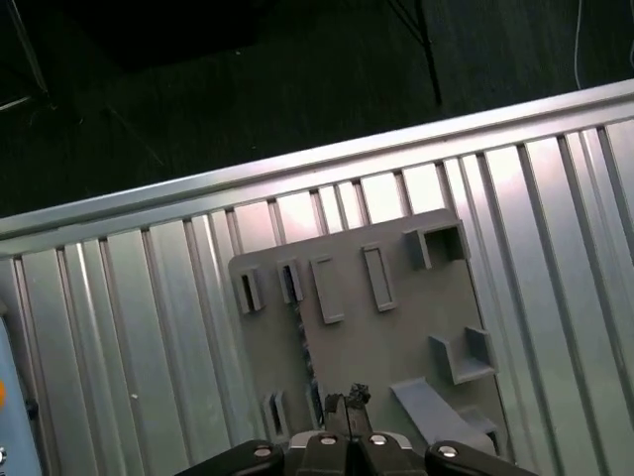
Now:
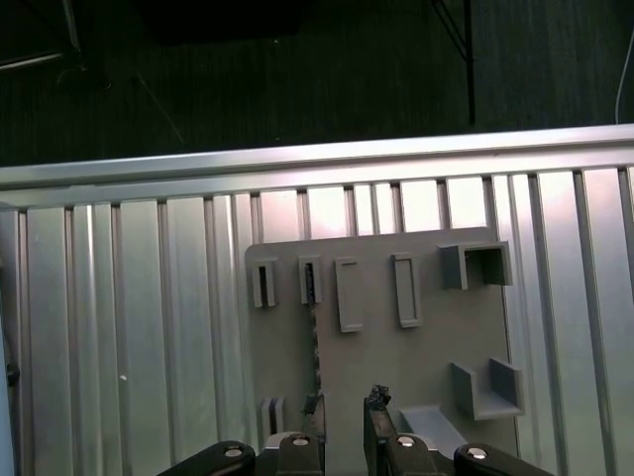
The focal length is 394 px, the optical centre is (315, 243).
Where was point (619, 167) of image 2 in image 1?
[558, 135]
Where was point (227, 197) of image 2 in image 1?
[204, 217]
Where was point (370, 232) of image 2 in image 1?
[340, 229]
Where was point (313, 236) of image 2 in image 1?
[288, 240]
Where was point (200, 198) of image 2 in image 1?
[180, 221]
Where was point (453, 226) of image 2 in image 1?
[414, 212]
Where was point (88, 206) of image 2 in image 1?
[78, 244]
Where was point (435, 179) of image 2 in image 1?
[392, 172]
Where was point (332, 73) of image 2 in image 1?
[296, 76]
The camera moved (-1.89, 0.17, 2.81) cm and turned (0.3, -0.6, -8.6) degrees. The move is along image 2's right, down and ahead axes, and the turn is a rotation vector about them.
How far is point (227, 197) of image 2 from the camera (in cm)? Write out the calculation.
Same point in image 1: (204, 217)
Lens distortion: small
With the camera's turn undone = (204, 217) rotated by (-0.3, 0.6, 8.6) degrees = (213, 203)
Shift in x = 213 − 227 = -14 px
Pixels from centre = 213 − 315 = -102 px
Depth = (focal length × move right − pixels from centre × move ahead) / shift = (394 × (-1.89) − (-102) × 2.81) / (-14) = (-744.66 − (-286.62)) / (-14) = -458.04 / (-14) = 32.7 cm
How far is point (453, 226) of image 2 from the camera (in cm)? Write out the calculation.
Same point in image 1: (414, 212)
Lens distortion: small
With the camera's turn undone = (414, 212) rotated by (-0.3, 0.6, 8.6) degrees = (422, 229)
Shift in x = 422 − 453 = -31 px
Pixels from centre = 422 − 315 = 107 px
Depth = (focal length × move right − pixels from centre × move ahead) / shift = (394 × (-1.89) − 107 × 2.81) / (-31) = (-744.66 − 300.67) / (-31) = -1045.33 / (-31) = 33.7 cm
